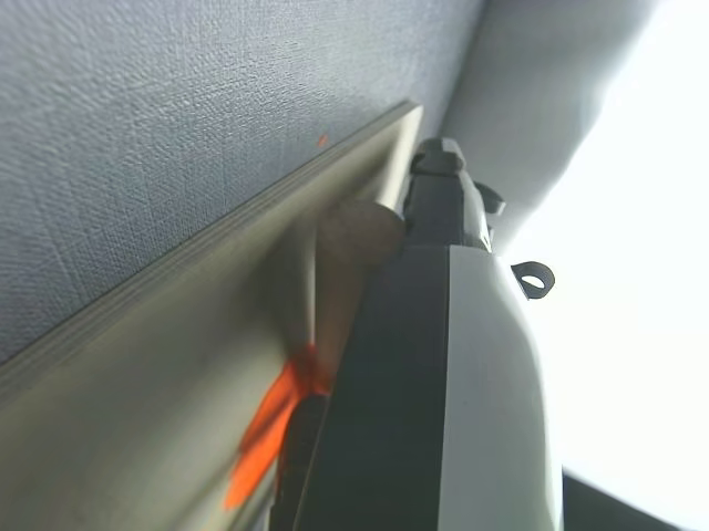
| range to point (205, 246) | 0.085 meters |
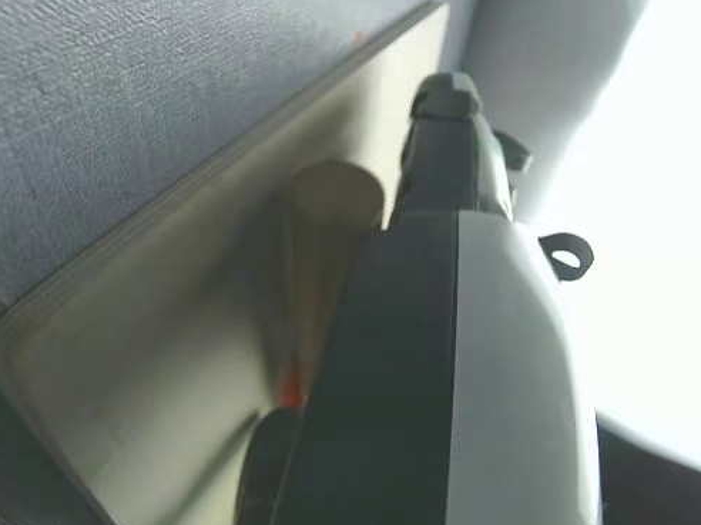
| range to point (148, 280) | 0.097 meters |
